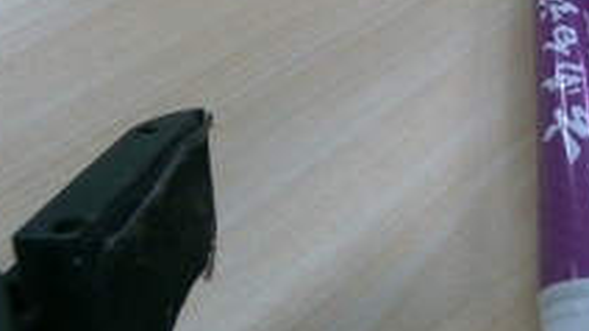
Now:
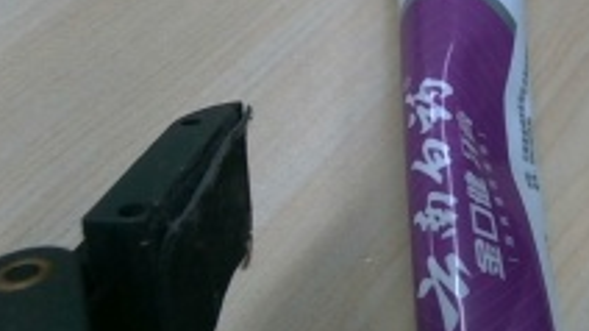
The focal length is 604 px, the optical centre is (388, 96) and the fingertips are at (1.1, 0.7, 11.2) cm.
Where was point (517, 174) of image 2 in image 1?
out of view
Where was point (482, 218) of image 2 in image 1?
out of view
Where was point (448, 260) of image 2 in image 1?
[573, 110]
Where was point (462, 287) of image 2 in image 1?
[586, 129]
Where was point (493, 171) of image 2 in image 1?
out of view
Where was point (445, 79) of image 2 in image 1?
out of view
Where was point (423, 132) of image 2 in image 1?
[554, 21]
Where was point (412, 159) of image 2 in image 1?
[543, 43]
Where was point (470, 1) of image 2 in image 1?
out of view
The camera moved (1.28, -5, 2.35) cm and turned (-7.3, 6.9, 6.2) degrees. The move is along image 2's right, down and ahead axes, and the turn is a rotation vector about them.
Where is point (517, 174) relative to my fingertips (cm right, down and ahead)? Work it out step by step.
In image 1: out of view, so can't triangulate
Depth ≈ 13.9 cm
Right of the camera = (x − centre x) × depth ÷ focal length = (517 − 388) × 13.9 ÷ 604 = 3.0 cm
Down from the camera = (y − centre y) × depth ÷ focal length = (174 − 96) × 13.9 ÷ 604 = 1.8 cm
Offset = (right, down, depth) − fingertips = (3.0, 1.8, 13.9) − (1.1, 0.7, 11.2) = (1.9, 1.1, 2.7) cm
If I closed now, would that point be between the fingertips? no
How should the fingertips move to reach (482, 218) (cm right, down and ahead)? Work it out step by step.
In image 1: out of view, so can't triangulate
Depth ≈ 12.1 cm
Right of the camera = (x − centre x) × depth ÷ focal length = (482 − 388) × 12.1 ÷ 604 = 1.9 cm
Down from the camera = (y − centre y) × depth ÷ focal length = (218 − 96) × 12.1 ÷ 604 = 2.4 cm
Offset = (right, down, depth) − fingertips = (1.9, 2.4, 12.1) − (1.1, 0.7, 11.2) = (0.8, 1.7, 0.9) cm
If I closed now, would that point be between the fingertips? no
